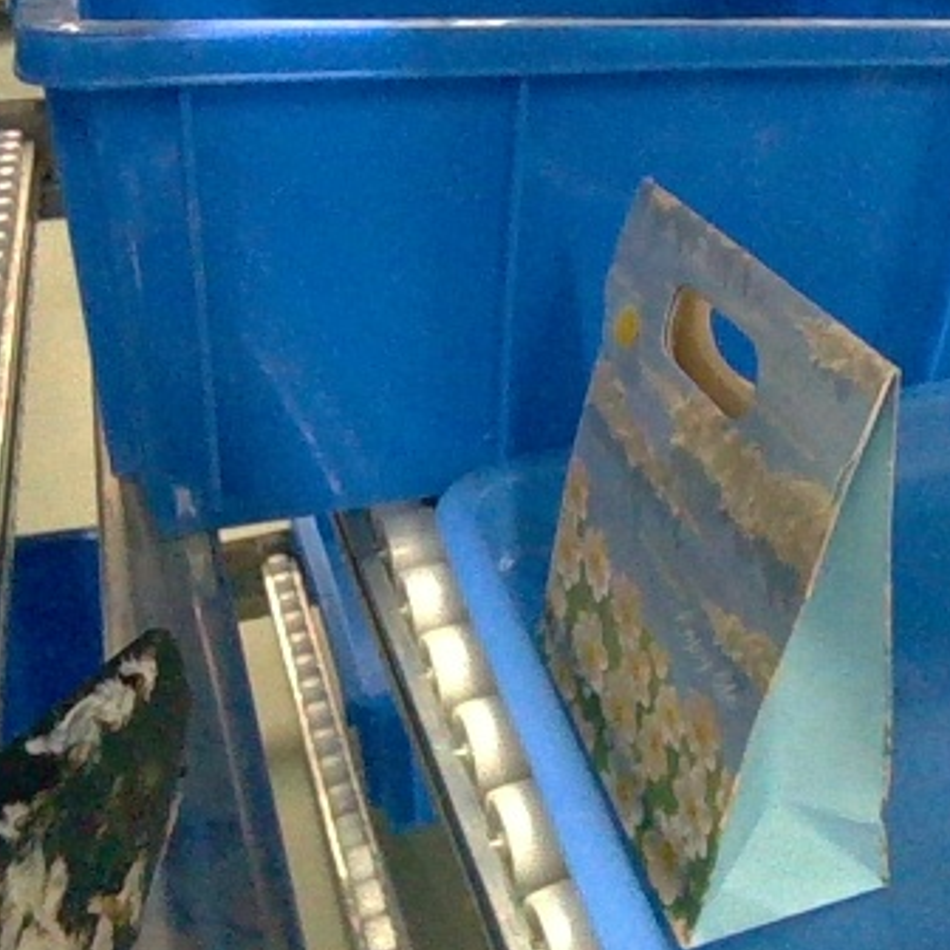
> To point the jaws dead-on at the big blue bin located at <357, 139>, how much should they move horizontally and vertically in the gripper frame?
7.2cm left; 3.6cm down
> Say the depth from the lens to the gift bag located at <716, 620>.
25.8cm
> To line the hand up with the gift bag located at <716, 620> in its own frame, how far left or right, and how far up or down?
2.4cm right; 10.2cm down
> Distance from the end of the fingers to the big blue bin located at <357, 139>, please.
27.3cm
